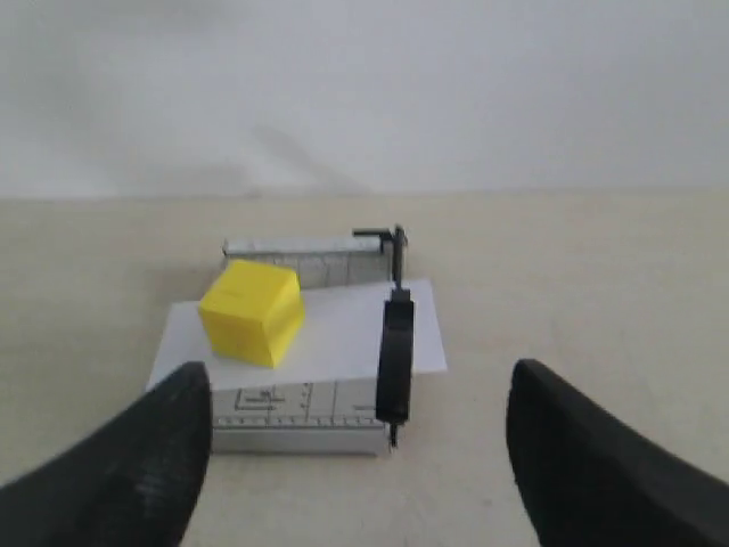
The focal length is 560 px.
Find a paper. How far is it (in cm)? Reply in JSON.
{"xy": [335, 347], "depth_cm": 48.7}
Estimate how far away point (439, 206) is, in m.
0.69
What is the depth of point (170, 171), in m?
0.72
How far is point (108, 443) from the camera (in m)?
0.08
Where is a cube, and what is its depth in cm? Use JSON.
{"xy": [252, 308], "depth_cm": 44.6}
